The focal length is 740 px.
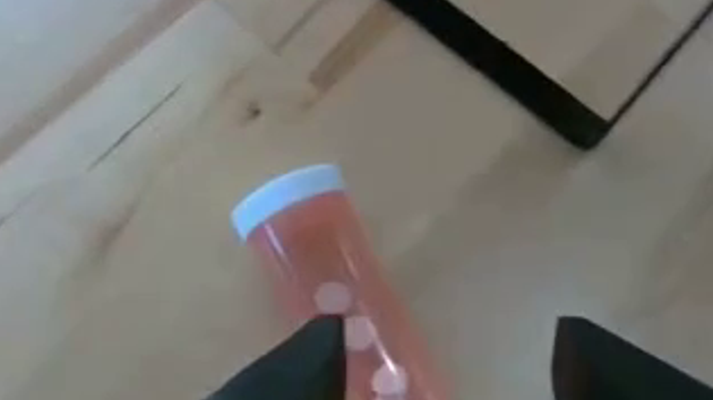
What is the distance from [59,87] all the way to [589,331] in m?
0.146

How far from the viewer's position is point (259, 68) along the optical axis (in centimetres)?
19.3

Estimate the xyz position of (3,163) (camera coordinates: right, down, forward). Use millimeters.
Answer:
(-84, -8, 179)

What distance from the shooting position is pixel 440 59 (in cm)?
19.7

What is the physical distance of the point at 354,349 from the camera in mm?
165

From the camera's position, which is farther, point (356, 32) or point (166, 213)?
point (356, 32)

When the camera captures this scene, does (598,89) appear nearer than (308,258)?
No

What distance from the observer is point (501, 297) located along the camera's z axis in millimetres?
175

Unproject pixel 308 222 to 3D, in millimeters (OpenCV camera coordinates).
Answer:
(-11, 5, 172)

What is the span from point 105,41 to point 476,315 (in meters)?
0.117

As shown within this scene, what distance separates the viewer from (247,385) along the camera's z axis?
0.080m

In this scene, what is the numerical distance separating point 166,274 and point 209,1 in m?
0.076

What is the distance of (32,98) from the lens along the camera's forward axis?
0.186 m

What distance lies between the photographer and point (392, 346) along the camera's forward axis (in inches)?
6.55

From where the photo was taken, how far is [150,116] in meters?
0.186

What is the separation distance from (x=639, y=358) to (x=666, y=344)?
0.096m

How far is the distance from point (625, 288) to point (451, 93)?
0.219 feet

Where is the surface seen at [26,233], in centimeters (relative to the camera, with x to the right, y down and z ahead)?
(-7.6, 0.8, 17.3)

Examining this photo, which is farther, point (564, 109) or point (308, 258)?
point (564, 109)

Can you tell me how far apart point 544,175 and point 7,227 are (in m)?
0.130

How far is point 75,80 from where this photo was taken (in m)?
0.188
